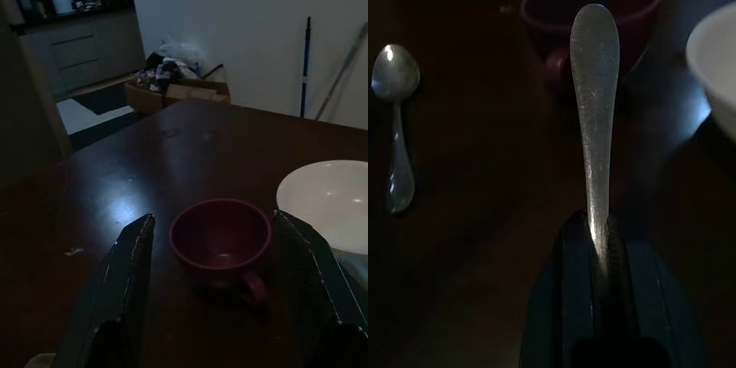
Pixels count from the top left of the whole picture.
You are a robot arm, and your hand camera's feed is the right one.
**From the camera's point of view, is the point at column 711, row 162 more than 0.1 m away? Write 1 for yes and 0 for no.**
1

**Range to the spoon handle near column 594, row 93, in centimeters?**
11.4 cm

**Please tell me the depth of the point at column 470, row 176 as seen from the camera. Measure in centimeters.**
23.7 cm

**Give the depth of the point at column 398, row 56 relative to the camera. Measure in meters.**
0.305 m

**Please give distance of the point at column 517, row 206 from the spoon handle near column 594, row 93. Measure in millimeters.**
113 mm

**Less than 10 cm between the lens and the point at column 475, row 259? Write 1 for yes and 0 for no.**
0

